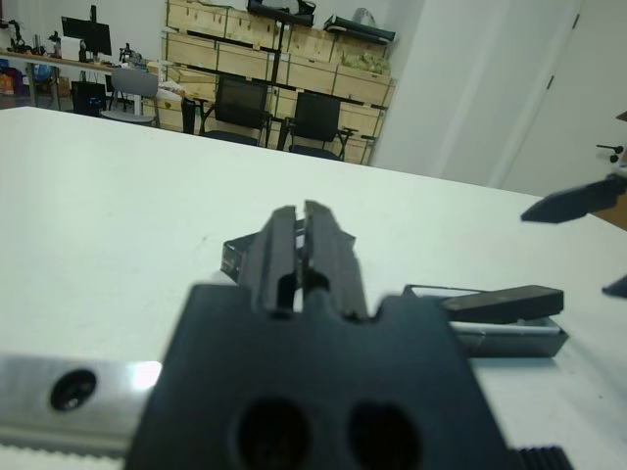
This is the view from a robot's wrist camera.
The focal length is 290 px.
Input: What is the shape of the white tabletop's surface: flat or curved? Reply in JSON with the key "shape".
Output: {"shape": "flat"}
Input: the depth at the table stand chairs at [241, 107], in m? No need to be exact.
Output: Roughly 2.8 m.
Input: what is distance of the point at [431, 31] to the camera
(in m) No need to be exact.
Output: It's about 2.5 m away.
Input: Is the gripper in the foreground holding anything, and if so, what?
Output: Nothing that can be clearly seen
Input: Need depth of the point at [112, 191] from the camera. (in m) No need to be exact.
Output: I'd estimate 0.3 m.
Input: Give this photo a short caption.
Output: Gripper over a white table in a workshop
Input: Give me the range from the camera to the point at [372, 62]. (in m) No need to be exact.
Output: I'd say 3.1 m.
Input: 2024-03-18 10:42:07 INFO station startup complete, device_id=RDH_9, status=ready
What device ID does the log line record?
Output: The log line records the device ID RDH_9.
